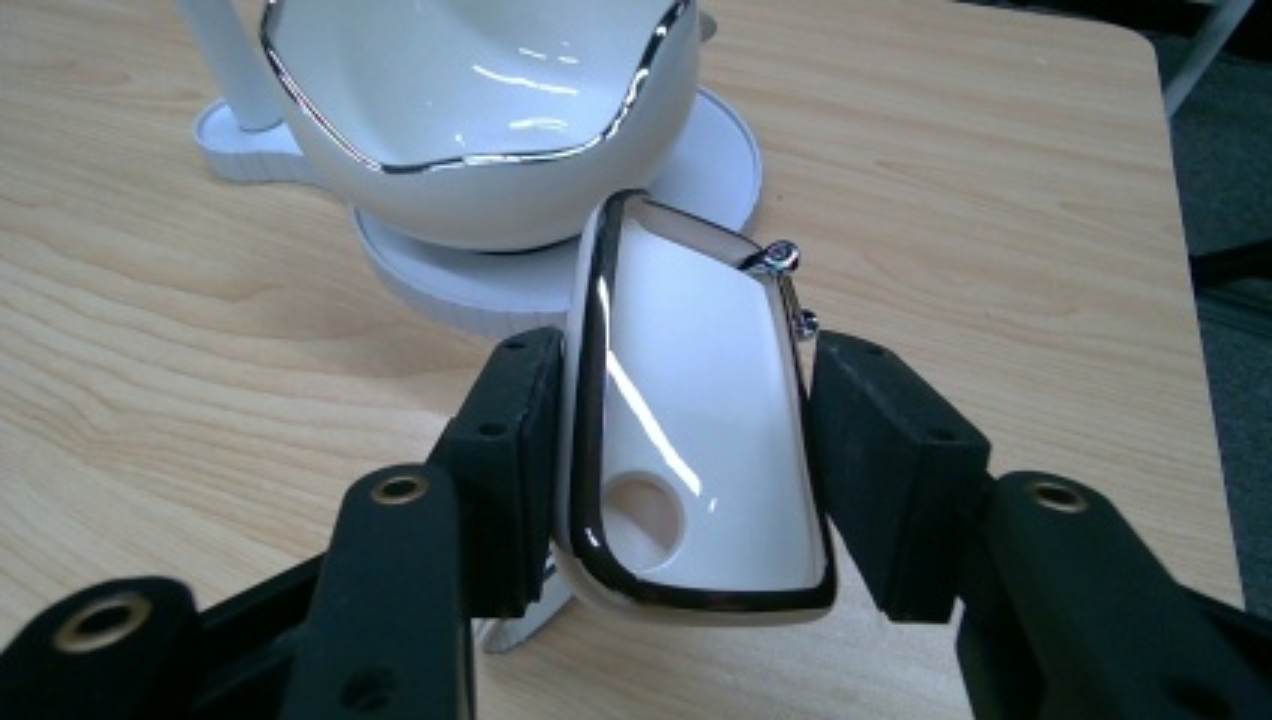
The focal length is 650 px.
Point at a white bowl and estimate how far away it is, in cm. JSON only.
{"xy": [478, 112], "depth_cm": 25.9}
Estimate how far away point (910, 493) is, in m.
0.075
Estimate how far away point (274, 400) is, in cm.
21.8
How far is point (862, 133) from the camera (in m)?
0.303
